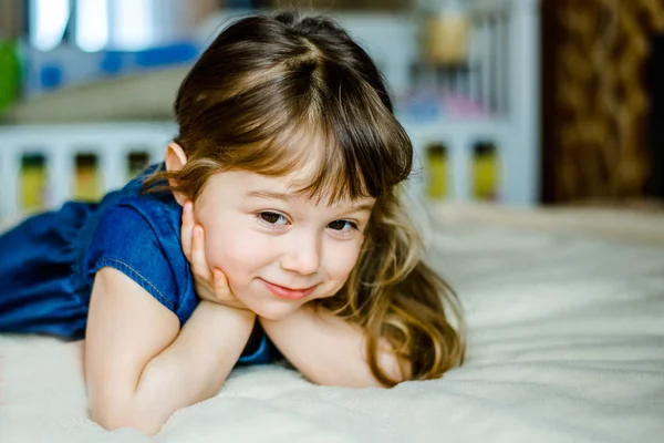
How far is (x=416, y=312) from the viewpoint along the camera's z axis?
2.88 ft

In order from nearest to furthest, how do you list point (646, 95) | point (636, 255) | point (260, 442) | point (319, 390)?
point (260, 442) → point (319, 390) → point (636, 255) → point (646, 95)

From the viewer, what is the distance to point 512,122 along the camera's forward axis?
2457 mm

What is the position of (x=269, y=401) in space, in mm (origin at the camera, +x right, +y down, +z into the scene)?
(-58, 165, 717)

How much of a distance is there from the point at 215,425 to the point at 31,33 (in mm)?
3513

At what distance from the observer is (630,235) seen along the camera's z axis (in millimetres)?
1613

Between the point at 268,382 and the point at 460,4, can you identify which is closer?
the point at 268,382

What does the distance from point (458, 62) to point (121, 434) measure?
7.60ft

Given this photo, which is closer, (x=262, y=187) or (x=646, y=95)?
(x=262, y=187)

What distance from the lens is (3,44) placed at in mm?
2426

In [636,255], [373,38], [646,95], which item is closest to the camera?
[636,255]

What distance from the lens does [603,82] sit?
2.57 m

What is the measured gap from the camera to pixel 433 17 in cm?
267

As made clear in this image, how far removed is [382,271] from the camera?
2.89 feet

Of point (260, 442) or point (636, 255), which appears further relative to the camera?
point (636, 255)

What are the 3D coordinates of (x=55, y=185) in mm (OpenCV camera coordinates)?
(-775, -101, 2188)

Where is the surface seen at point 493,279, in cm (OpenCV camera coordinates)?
(25, 9, 120)

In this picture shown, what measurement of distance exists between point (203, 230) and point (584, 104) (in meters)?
2.19

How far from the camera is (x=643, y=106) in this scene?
2432 millimetres

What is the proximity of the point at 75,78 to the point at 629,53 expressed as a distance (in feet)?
5.93

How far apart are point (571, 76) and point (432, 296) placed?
2016mm

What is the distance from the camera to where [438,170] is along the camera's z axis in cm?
247

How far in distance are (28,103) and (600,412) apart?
6.65 feet
